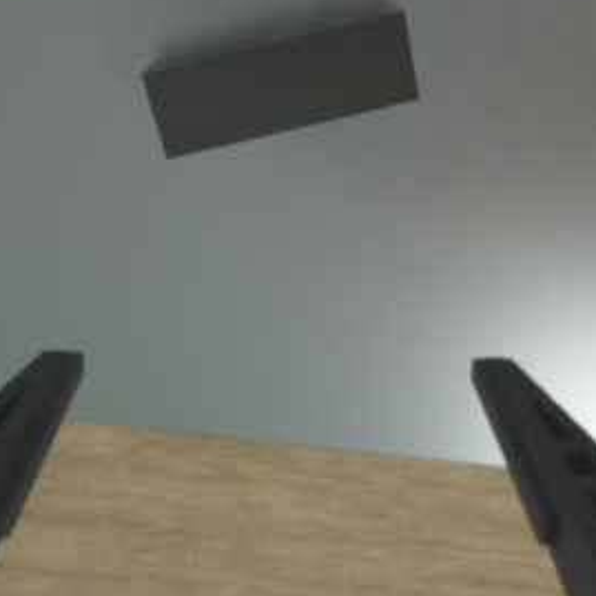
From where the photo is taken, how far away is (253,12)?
323 mm

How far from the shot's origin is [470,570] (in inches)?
61.84

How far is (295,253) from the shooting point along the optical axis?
361 millimetres

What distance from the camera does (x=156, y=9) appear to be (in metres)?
0.322

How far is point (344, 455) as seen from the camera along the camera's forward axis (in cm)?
146.8

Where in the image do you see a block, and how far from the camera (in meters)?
(282,80), 0.303 meters

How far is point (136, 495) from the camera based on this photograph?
4.884ft
